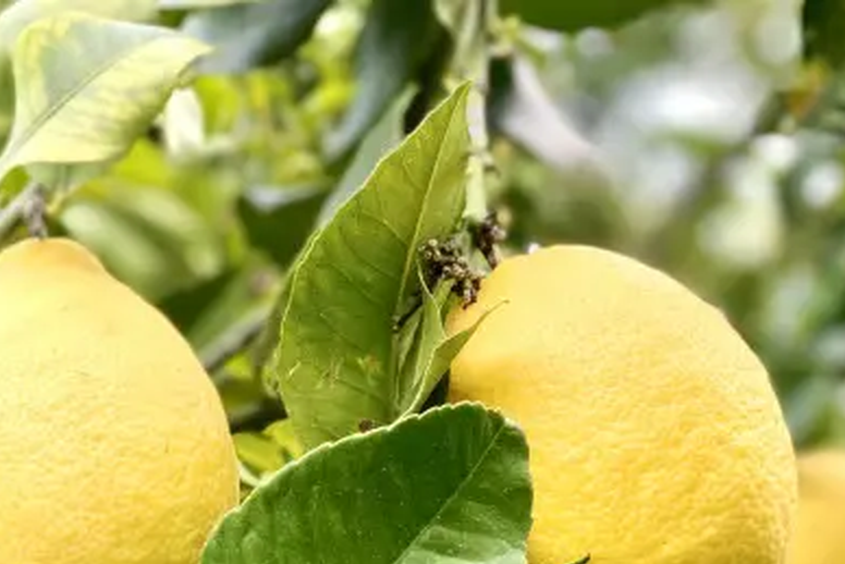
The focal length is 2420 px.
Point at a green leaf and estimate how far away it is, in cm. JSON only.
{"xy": [369, 282], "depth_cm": 45.0}
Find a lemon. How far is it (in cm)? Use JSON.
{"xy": [64, 471], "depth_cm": 43.0}
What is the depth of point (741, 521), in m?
0.430
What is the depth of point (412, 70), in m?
0.604
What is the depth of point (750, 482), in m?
0.432
